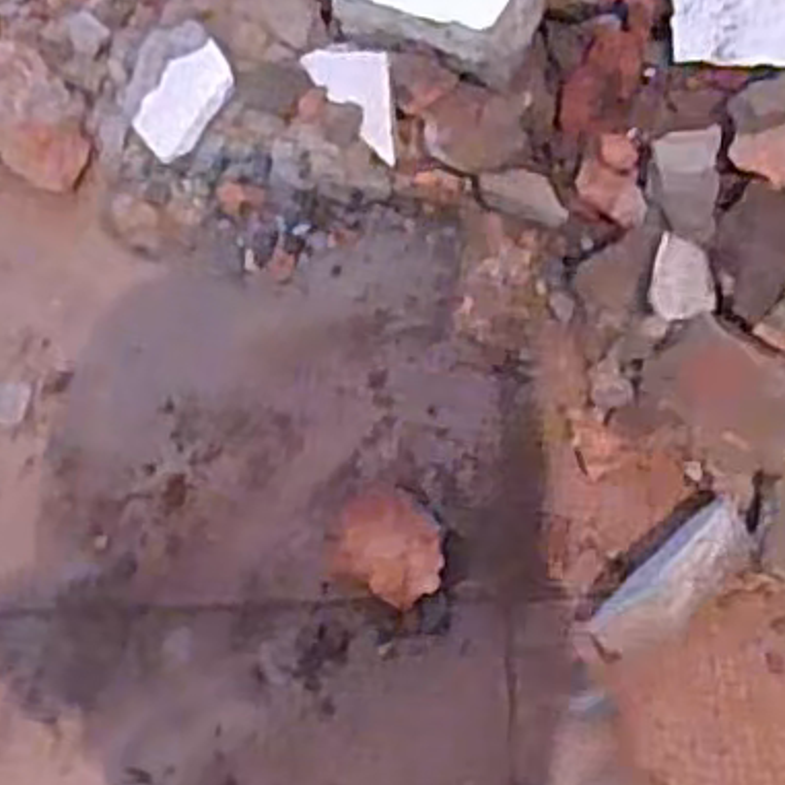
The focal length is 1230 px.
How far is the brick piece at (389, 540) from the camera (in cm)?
56.2
